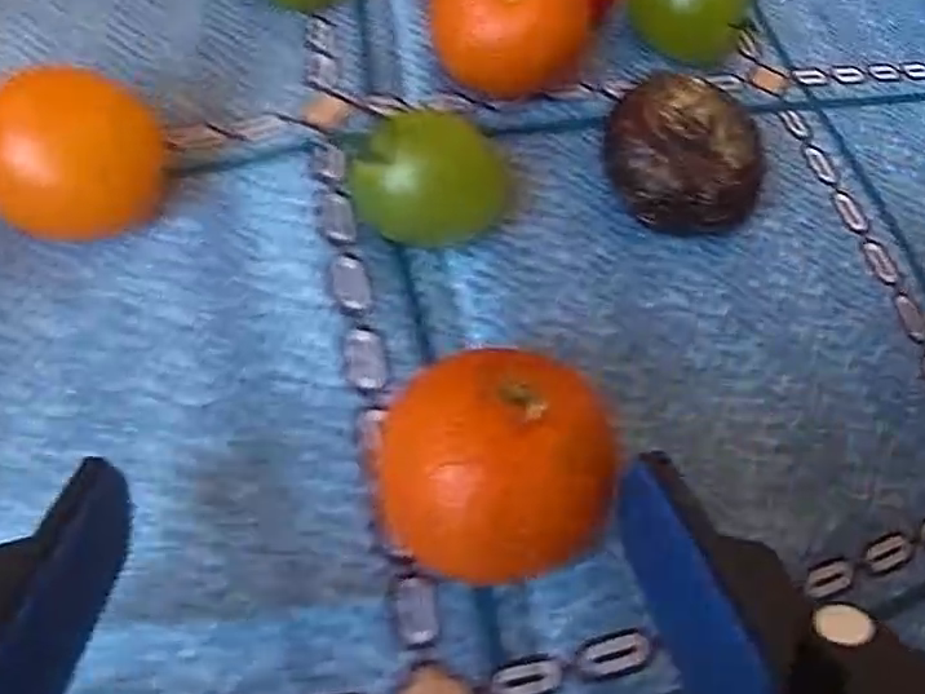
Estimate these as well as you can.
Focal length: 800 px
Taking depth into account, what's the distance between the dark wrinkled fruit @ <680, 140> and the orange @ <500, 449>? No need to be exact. 9 cm
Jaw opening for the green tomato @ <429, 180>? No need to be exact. 3 cm
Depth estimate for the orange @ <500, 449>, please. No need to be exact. 11 cm
